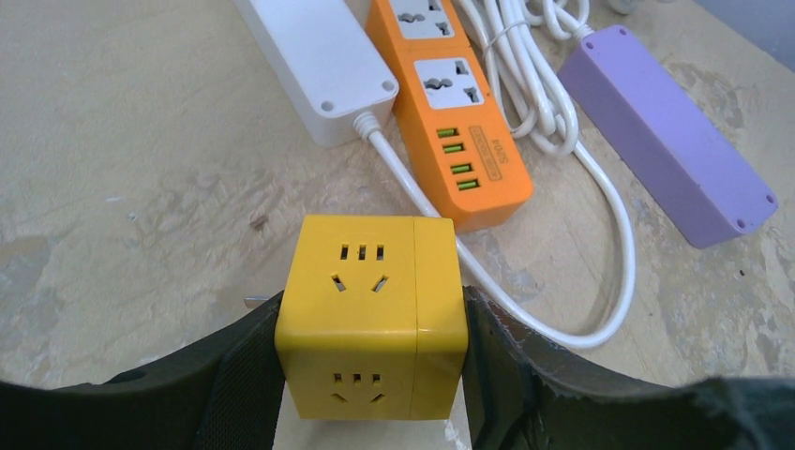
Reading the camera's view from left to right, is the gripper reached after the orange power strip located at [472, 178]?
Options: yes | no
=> no
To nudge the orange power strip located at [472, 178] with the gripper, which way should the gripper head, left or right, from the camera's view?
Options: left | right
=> right
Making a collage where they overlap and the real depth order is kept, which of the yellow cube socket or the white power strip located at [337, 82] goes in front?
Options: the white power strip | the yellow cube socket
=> the yellow cube socket
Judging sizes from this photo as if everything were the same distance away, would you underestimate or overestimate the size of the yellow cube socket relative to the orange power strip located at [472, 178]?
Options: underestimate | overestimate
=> overestimate
